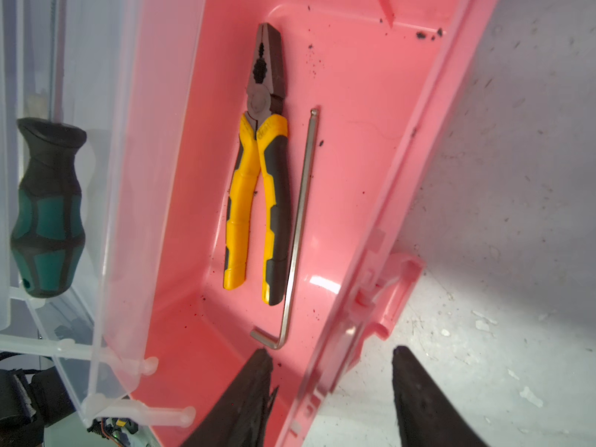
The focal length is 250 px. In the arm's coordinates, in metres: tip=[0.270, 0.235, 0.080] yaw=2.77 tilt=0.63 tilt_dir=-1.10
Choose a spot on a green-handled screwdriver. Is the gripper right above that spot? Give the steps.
Green-handled screwdriver: at (48, 233)
Going straight down, the gripper lands at: (379, 306)
Gap right in the picture ≈ -0.184 m
Gap up in the picture ≈ 0.038 m
Picture right, in the arm's axes = (cos(yaw), sin(yaw)) = (cos(2.77), sin(2.77)) = (-0.932, 0.363)
Picture up, in the arm's axes = (-sin(yaw), cos(yaw)) = (-0.363, -0.932)
Move = gap right × picture right + gap up × picture up = -0.184 × (-0.932, 0.363) + 0.038 × (-0.363, -0.932) = (0.158, -0.102) m
New position = tip + move = (0.270, 0.235) + (0.158, -0.102) = (0.428, 0.133) m
Length of the move = √(0.158² + (-0.102)²) = 0.188 m
Lined up (within 0.02 m)? 0.188 ≥ 0.02, so no
